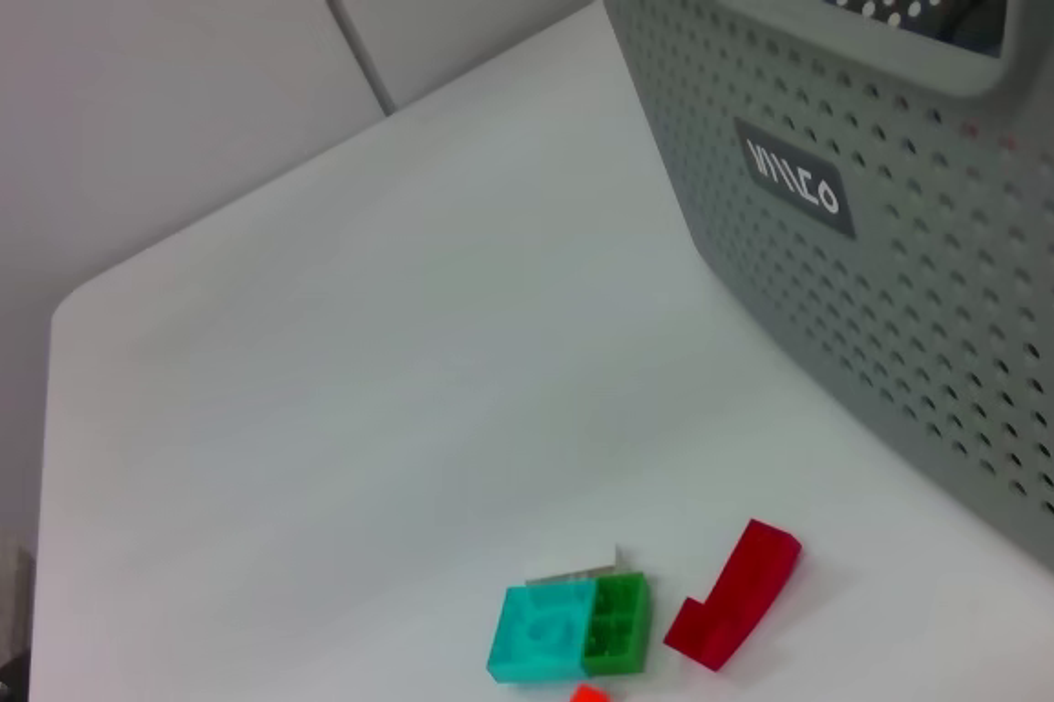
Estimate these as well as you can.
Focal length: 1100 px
gripper aperture needed for the block located at (x=541, y=633)?
(A) 4.9 centimetres (B) 3.4 centimetres
B
How far from the camera would you say the block located at (x=541, y=633) is?
(A) 34.0 centimetres (B) 48.1 centimetres
A
Next: overall length of the block located at (x=541, y=633).
(A) 2.7 centimetres (B) 5.0 centimetres
B
